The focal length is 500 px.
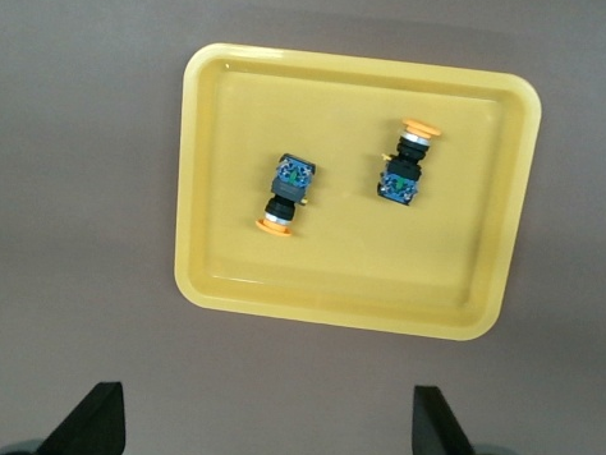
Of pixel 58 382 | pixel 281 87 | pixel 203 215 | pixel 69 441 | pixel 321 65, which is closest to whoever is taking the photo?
pixel 69 441

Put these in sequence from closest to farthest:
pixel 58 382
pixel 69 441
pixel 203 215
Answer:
pixel 69 441 < pixel 203 215 < pixel 58 382

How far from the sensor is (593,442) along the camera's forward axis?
55.2 centimetres

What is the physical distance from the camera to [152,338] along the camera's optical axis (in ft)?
1.86

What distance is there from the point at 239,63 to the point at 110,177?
0.610 feet

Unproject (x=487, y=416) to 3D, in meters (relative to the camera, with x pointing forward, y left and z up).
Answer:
(0.555, -0.208, -0.212)

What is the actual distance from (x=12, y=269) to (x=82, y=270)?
83mm

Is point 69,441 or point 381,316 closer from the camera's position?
point 69,441

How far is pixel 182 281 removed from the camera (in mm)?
516

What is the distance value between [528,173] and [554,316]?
167 mm

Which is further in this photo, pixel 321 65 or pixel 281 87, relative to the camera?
pixel 281 87

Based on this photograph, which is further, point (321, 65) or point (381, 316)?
point (381, 316)

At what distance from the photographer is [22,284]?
22.21 inches

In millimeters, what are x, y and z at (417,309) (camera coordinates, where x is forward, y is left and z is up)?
(526, -121, -87)

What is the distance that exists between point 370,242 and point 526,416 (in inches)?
10.52

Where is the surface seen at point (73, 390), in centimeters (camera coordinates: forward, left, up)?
(59.3, 27.4, -19.5)

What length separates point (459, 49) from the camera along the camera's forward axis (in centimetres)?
46.5

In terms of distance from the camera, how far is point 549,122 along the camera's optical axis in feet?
1.55

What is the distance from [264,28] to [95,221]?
0.27 metres

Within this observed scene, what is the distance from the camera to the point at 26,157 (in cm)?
52.6

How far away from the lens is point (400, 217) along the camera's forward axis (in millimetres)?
509

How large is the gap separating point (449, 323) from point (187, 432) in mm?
334

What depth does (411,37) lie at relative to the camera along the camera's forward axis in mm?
467
